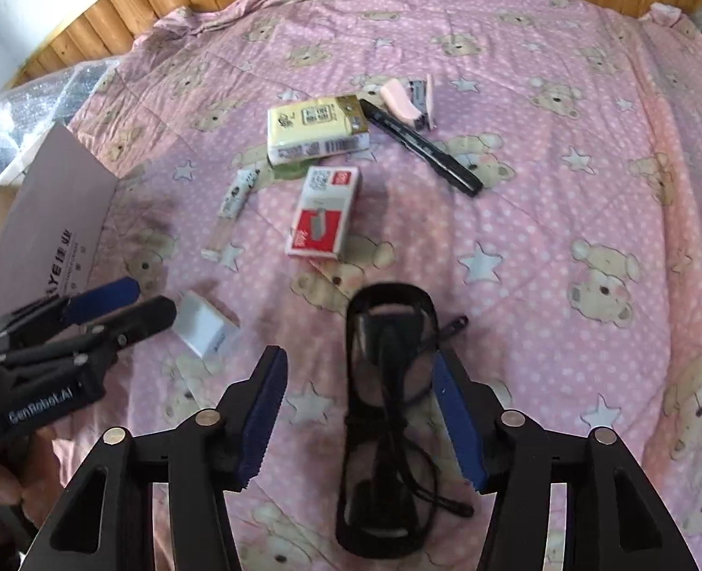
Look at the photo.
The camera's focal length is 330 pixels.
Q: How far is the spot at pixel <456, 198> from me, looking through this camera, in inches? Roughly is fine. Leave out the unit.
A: 8
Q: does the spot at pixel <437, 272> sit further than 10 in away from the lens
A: No.
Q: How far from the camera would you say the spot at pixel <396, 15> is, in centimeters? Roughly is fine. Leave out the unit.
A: 32
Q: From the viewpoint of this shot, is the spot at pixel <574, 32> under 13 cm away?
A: No.
